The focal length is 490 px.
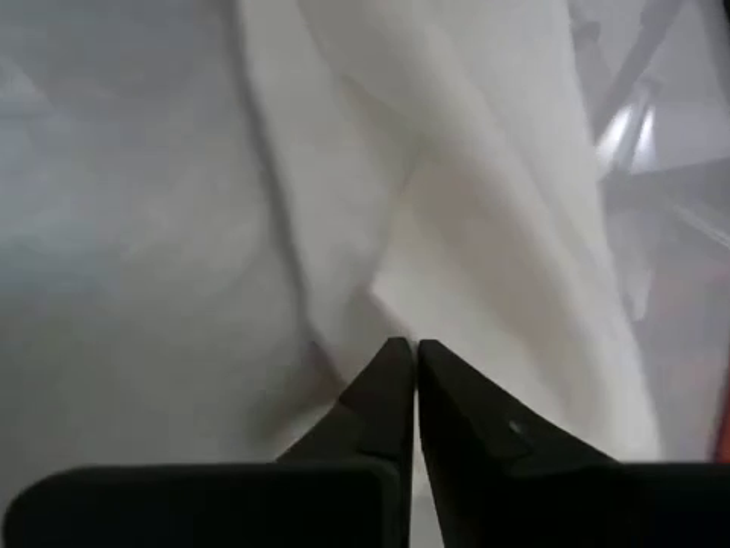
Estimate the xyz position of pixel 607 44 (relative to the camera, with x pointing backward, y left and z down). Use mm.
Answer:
(-269, -133, -126)

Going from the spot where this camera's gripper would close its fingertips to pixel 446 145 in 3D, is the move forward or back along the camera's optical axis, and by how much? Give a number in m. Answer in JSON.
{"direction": "forward", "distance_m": 0.059}

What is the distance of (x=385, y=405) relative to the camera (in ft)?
0.239

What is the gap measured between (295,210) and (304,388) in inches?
1.91

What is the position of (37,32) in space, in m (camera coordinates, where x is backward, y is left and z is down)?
(-0.096, 0.064, -0.047)

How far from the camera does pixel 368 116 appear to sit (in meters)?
0.152

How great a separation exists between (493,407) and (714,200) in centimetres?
40.4

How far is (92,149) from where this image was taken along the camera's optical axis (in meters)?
0.102

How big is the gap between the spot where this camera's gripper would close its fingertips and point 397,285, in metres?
0.046

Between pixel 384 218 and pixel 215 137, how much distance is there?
5.5cm

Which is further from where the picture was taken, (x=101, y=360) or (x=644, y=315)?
(x=644, y=315)

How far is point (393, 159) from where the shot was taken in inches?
6.15

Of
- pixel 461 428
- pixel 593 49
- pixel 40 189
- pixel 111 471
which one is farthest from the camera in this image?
pixel 593 49

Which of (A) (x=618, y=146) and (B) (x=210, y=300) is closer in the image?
(B) (x=210, y=300)

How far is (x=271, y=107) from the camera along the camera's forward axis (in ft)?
0.427

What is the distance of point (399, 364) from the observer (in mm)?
91

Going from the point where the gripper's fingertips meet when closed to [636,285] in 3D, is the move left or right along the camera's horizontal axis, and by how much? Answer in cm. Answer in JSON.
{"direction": "right", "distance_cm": 14.7}

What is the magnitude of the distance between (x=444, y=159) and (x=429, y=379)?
0.101 metres

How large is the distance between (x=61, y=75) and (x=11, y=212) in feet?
0.097

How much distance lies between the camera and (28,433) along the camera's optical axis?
93 mm

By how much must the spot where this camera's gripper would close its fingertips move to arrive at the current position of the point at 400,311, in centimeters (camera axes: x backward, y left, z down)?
(-4.2, 0.0, -0.9)

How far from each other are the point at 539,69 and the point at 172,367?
197 millimetres

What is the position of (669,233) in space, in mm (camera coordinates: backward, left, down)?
(-322, -201, -27)

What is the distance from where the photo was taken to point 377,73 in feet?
0.506

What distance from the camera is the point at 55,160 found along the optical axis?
3.85 inches

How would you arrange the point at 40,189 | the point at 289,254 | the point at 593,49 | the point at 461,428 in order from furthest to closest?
the point at 593,49, the point at 289,254, the point at 40,189, the point at 461,428

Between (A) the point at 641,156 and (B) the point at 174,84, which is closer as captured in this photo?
(B) the point at 174,84
